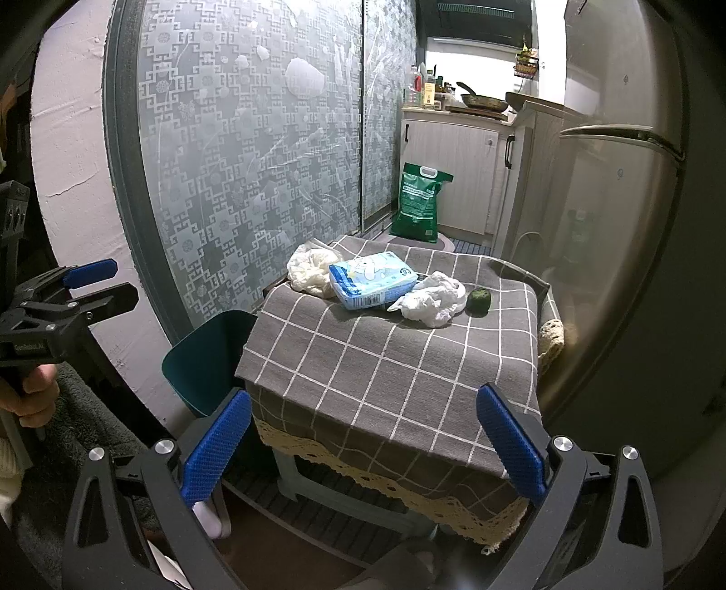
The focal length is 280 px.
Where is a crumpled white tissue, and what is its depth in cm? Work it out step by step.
Location: (434, 300)
Edge pixels: (415, 285), (446, 324)
Apparent size = √((446 - 415)² + (324 - 285)²) = 50 px
Physical size ≈ 4.9 cm
Distance from the camera = focal length · physical size / apparent size = 280 · 4.9 / 50 = 27.4 cm
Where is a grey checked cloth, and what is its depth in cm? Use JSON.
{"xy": [386, 363], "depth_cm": 22.8}
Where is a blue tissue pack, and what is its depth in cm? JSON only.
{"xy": [372, 286], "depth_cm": 26.1}
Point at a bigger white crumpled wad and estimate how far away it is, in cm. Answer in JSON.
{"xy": [311, 272], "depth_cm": 29.8}
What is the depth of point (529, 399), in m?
0.188
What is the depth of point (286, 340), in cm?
25.4
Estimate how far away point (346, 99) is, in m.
0.829
